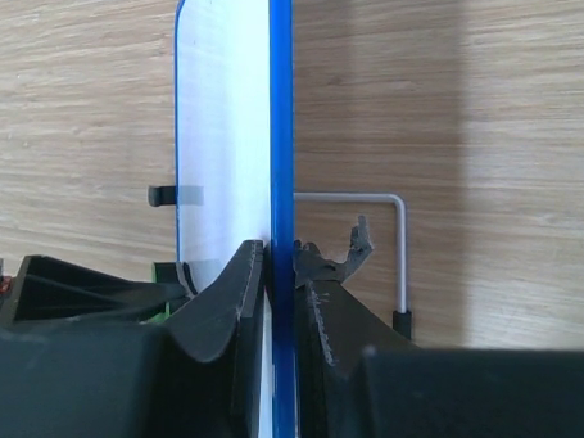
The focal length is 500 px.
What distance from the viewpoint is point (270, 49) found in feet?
0.421

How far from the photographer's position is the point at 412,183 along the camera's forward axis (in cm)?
27.6

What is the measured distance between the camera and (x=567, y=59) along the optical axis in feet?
0.774

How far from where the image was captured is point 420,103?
0.270 m

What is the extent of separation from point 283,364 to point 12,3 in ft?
1.514

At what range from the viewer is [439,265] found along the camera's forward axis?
0.272 m

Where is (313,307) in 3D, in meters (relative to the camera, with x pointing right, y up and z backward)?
(0.004, -0.017, -0.096)

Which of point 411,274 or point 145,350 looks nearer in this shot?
point 145,350

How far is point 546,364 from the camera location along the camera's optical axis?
1.33 inches

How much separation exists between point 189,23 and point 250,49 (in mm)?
157

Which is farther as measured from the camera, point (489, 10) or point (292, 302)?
point (489, 10)

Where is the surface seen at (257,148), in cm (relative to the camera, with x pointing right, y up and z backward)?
(-1.0, 2.0, -14.2)

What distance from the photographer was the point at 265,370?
12.9 cm

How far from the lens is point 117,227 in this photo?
0.389m

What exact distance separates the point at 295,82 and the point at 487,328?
176 millimetres

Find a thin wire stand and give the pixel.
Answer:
(402, 256)

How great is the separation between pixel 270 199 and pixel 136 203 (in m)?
0.272
